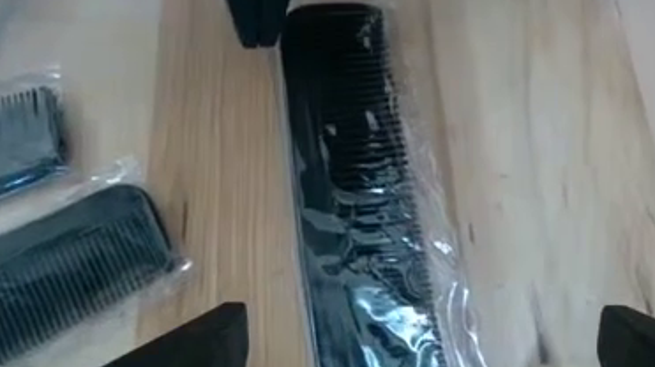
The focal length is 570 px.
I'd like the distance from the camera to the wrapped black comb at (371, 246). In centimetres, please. About 13.6 centimeters
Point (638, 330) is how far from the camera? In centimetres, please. About 8.5 centimeters
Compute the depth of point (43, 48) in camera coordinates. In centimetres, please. About 16.8 centimeters
